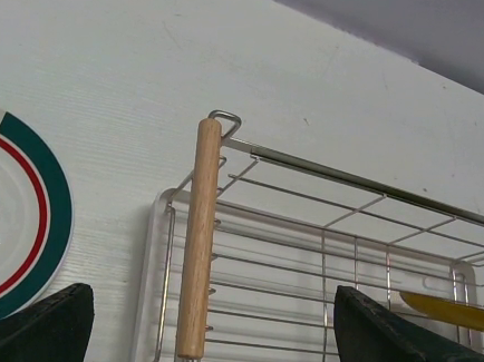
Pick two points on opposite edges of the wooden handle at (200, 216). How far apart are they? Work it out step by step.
Actual span ≈ 14.4 cm
Edges: (189, 359), (208, 118)
Span in the image = √((208 − 189)² + (359 − 118)²) = 242 px
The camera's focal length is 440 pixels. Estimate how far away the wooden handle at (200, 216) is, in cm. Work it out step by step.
Depth = focal length × actual span / span in the image = 440 × 14.4 / 242 = 26.2 cm
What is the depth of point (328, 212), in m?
0.525
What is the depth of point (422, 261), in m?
0.565
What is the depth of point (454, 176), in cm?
64.9
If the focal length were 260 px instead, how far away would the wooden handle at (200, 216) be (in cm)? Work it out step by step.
Depth = focal length × actual span / span in the image = 260 × 14.4 / 242 = 15.5 cm
